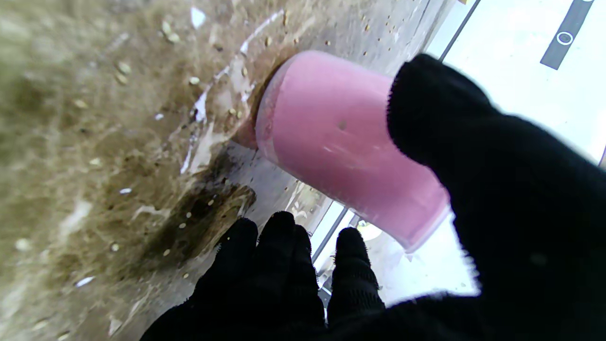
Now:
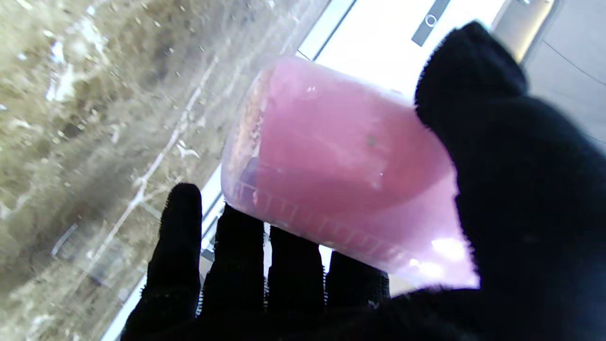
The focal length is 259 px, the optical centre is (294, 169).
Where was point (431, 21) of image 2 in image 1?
[564, 36]
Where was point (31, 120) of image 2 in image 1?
[162, 200]
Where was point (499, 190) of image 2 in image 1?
on the gripper
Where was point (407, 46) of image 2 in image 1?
[537, 69]
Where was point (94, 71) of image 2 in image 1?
[236, 129]
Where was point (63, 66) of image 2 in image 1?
[206, 124]
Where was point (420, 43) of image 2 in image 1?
[555, 64]
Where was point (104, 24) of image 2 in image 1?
[254, 66]
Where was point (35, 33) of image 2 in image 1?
[181, 80]
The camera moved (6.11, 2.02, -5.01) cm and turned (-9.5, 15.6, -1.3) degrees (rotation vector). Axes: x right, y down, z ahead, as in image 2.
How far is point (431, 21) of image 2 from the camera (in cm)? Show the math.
In image 1: (564, 36)
Lens distortion: too large to triangulate
Depth by eye ~ 62.6 cm
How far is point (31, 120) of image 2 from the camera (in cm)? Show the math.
In image 1: (162, 200)
Lens distortion: small
Without the rotation = (162, 200) rotated by (9.5, -15.6, 1.3) degrees = (57, 154)
Disparity in y = 154 - 120 = 34 px
Pixels from centre = 154 - 169 = -15 px
Depth = (focal length * move down - pixels from centre * move ahead) / disparity = (259 * 2.02 - (-15) * (-5.01)) / 34 = (523.18 - 75.15) / 34 = 448.03 / 34 = 13.2 cm
